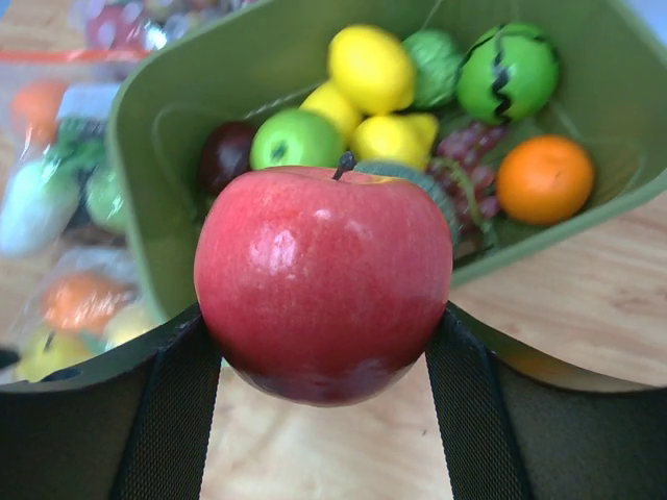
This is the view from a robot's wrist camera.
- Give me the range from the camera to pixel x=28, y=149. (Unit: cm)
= 38.3
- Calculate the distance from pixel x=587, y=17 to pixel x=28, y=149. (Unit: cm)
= 49.7
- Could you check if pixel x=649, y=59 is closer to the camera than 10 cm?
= No
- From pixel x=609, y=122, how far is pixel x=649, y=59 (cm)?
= 5.7
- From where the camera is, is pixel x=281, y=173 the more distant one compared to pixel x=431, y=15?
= No
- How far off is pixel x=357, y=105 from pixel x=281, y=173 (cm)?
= 29.4
